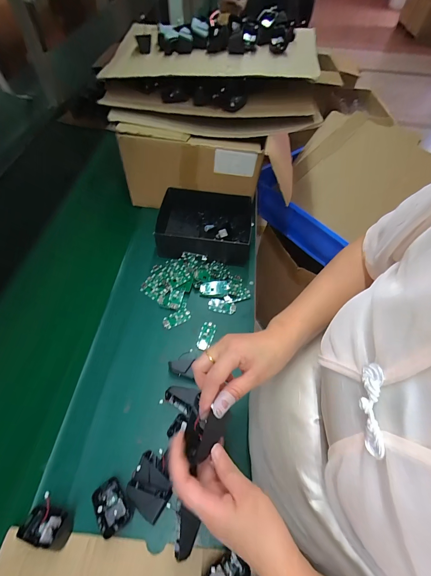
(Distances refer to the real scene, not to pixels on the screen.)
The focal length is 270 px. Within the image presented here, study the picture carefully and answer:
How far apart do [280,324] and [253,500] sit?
17.9 cm

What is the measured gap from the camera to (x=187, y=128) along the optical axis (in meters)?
0.687

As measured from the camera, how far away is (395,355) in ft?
0.631

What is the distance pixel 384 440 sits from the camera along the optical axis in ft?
0.613

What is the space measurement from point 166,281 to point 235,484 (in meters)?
0.471

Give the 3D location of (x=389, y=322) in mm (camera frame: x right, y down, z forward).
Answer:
(126, 25, 192)

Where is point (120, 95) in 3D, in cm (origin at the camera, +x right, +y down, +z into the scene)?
(-24.3, -48.9, 67.9)

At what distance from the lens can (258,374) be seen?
294 millimetres

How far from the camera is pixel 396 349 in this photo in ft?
0.628

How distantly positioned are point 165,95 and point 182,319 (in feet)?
1.910

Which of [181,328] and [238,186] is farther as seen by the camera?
[238,186]

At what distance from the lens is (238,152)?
0.643 m

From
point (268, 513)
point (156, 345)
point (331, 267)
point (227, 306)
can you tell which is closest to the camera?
point (268, 513)

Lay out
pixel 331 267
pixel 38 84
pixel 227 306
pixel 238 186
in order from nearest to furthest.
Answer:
pixel 331 267, pixel 227 306, pixel 238 186, pixel 38 84

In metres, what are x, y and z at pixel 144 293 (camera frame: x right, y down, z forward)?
(-0.172, 0.014, 0.642)

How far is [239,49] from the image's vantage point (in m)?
0.724

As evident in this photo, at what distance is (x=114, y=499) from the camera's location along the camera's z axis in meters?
0.421

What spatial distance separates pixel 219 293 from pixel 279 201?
551 mm

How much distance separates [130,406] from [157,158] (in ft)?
1.884

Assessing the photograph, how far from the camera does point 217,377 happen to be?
0.290m

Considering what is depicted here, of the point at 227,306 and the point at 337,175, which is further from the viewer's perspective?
the point at 337,175

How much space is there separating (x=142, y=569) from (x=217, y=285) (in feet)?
1.697

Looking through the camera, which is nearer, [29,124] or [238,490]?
[238,490]
